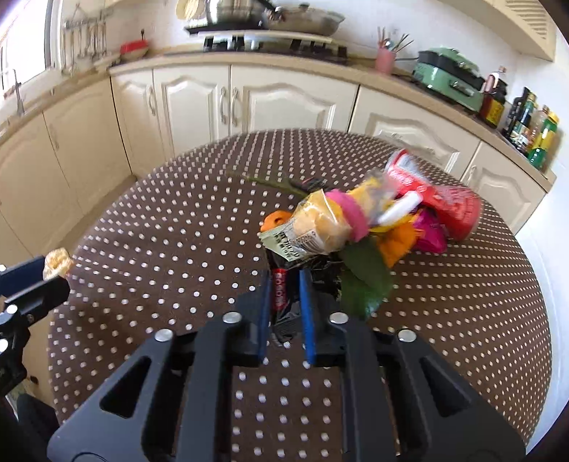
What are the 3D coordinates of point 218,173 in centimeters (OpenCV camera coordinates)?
(-6.7, -5.9, 21.6)

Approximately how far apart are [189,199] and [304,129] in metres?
0.21

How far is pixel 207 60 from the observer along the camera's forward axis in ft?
1.78

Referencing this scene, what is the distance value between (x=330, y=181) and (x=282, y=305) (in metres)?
0.15

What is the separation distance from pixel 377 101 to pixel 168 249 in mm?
604

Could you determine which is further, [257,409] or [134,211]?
[134,211]

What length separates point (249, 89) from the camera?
59.8 centimetres

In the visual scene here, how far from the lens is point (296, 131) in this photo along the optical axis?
30.2cm

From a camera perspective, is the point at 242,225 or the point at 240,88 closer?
the point at 242,225

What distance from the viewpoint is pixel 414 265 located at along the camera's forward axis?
0.17 m

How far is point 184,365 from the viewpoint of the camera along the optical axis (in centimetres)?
6.3

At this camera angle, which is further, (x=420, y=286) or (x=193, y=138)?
(x=193, y=138)

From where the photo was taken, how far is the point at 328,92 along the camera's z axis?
527 millimetres

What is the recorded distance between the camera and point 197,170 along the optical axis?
0.22 meters

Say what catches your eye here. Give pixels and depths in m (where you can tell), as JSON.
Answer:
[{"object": "red label", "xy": [281, 295], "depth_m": 0.118}, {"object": "green leaf", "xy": [361, 286], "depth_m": 0.122}, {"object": "yellow clear-wrapped packet", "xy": [320, 222]}, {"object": "crushed red can", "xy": [439, 196], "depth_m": 0.149}]

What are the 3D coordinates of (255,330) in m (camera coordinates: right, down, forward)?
(-0.011, 0.037, 0.077)

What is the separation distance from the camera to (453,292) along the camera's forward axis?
0.15 meters

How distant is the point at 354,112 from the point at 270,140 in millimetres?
406
